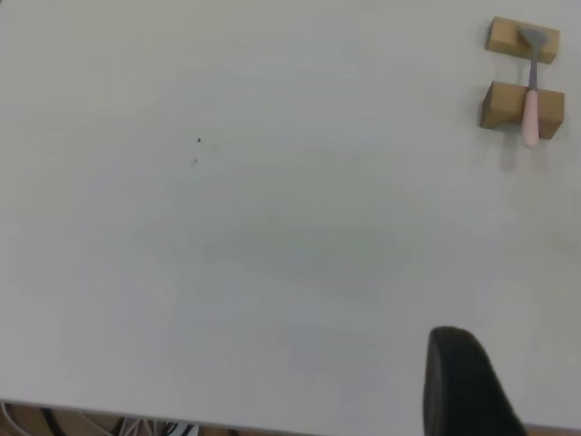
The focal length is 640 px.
What's the z-distance of the spoon located at (531, 99) from the camera? I need it in mm.
Answer:
The range from the camera to the spoon located at (531, 99) is 533 mm.
What's the z-distance of the spot at (69, 389) from the camera? I need it in mm.
Answer:
The range from the camera to the spot at (69, 389) is 455 mm.
What's the z-distance of the spot at (101, 31) from the camera? I need it in mm.
Answer:
The range from the camera to the spot at (101, 31) is 605 mm.
What's the z-distance of the spot at (410, 6) from the camera? I need it in mm.
Answer:
The range from the camera to the spot at (410, 6) is 625 mm.
What's the z-distance of the spot at (322, 18) from the camera? I need it in mm.
Answer:
The range from the camera to the spot at (322, 18) is 617 mm.
